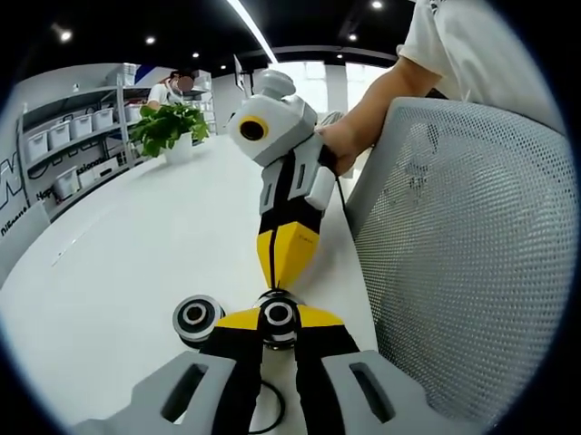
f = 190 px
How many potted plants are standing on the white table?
There is one potted plant on the table.
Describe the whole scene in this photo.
A gripper with yellow tips reaches over a white table towards metal parts, while a person holds another grey, black and yellow gripper facing it. A grey mesh basket or screen is on the right, and there is greenery, shelving and another person in the background. The ceiling is dark with bright lights.
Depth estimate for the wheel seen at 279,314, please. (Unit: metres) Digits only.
0.123
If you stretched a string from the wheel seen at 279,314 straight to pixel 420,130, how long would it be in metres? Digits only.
0.230
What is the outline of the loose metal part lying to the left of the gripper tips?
Round, like a ring
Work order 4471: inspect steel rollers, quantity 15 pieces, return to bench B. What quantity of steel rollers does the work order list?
15 pieces
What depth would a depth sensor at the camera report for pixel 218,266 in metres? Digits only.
0.193
